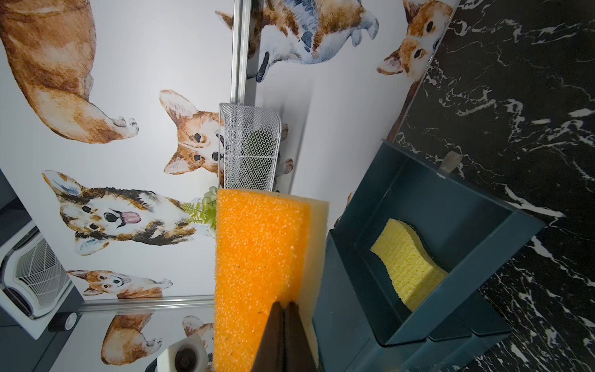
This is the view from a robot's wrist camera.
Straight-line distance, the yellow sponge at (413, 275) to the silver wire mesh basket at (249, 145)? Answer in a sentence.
It comes to 33.4cm.
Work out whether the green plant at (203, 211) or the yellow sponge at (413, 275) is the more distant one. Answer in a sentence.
That would be the green plant.
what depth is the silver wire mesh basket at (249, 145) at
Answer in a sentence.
That's 41.2cm.
